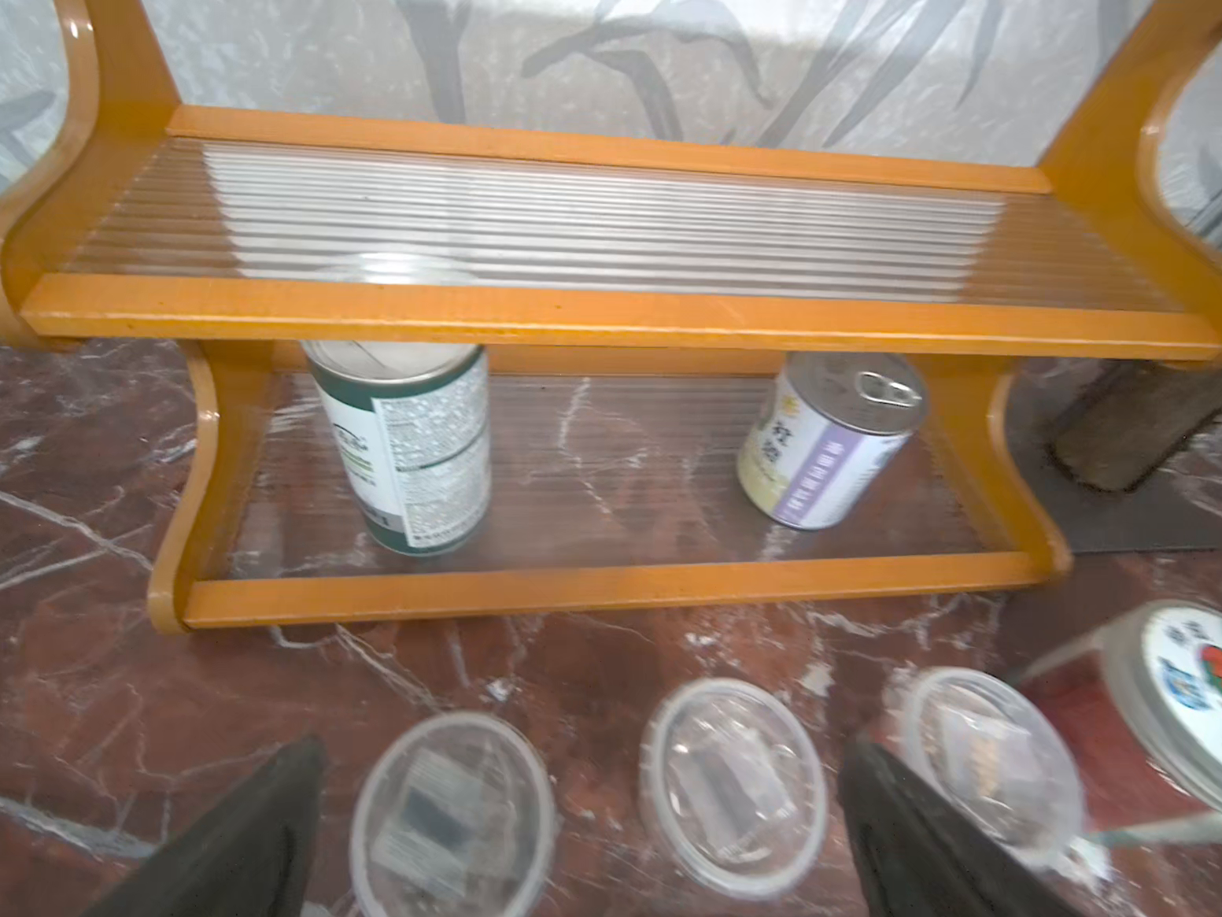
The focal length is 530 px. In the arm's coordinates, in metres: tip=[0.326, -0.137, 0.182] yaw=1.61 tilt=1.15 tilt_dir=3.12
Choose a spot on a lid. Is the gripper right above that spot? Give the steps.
Lid: pixel (450, 841)
Where the gripper would land: (539, 841)
Gap right in the image ≈ -0.030 m
Gap up in the image ≈ 0.000 m
Image right, in the arm's axes = (cos(yaw), sin(yaw)) = (cos(1.61), sin(1.61)) = (-0.039, 0.999)
Image up, in the arm's axes = (-sin(yaw), cos(yaw)) = (-0.999, -0.039)
Move = gap right · image right + gap up · image up = -0.030 · (-0.039, 0.999) + 0.000 · (-0.999, -0.039) = (0.001, -0.030) m
Target = tip + move = (0.326, -0.137) + (0.001, -0.030) = (0.327, -0.167) m
Distance to move = √(0.001² + (-0.030)²) = 0.030 m
Lined up (within 0.02 m)? 0.030 ≥ 0.02, so no
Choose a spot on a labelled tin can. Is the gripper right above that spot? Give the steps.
Labelled tin can: pixel (843, 411)
Where the gripper would land: (539, 841)
Gap right in the image ≈ 0.147 m
Gap up in the image ≈ 0.168 m
Image right, in the arm's axes = (cos(yaw), sin(yaw)) = (cos(1.61), sin(1.61)) = (-0.039, 0.999)
Image up, in the arm's axes = (-sin(yaw), cos(yaw)) = (-0.999, -0.039)
Move = gap right · image right + gap up · image up = 0.147 · (-0.039, 0.999) + 0.168 · (-0.999, -0.039) = (-0.174, 0.140) m
Target = tip + move = (0.326, -0.137) + (-0.174, 0.140) = (0.152, 0.003) m
Distance to move = √((-0.174)² + 0.140²) = 0.223 m
Lined up (within 0.02 m)? 0.223 ≥ 0.02, so no
